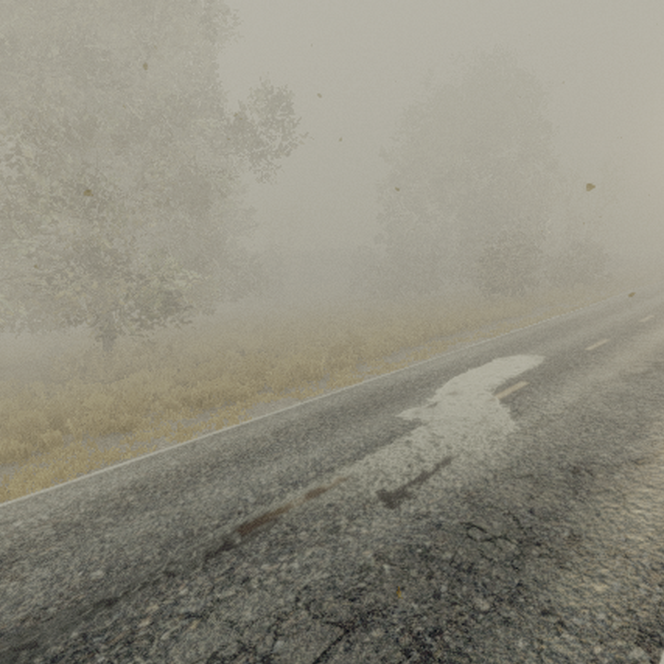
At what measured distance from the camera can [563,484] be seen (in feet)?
17.6

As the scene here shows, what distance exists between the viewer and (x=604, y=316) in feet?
56.7

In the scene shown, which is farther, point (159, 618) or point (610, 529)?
point (610, 529)

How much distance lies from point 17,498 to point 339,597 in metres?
5.29

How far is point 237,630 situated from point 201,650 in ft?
0.86

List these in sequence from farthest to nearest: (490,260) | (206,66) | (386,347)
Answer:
(490,260) > (206,66) > (386,347)

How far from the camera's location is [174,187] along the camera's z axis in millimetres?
20360

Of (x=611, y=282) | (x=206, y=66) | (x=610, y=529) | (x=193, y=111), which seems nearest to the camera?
(x=610, y=529)

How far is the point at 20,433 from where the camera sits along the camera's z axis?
10.5 meters

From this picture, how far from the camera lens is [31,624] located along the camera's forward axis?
13.9ft

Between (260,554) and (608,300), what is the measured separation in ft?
75.6

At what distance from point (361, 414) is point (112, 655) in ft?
18.0

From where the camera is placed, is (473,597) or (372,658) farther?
(473,597)

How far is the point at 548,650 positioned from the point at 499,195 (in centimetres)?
3475

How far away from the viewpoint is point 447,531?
4.75 metres

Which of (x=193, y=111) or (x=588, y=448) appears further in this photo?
(x=193, y=111)

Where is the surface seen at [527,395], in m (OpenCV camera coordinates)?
(3.50, 1.11, 8.63)

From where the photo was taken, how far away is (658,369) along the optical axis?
9490 millimetres

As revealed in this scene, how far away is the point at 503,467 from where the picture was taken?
5929 mm

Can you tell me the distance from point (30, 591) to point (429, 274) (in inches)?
1365

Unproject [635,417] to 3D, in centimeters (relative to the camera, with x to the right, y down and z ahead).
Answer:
(452, 125, 709)

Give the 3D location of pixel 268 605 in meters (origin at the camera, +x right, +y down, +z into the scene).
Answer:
(-0.47, 2.09, 4.04)
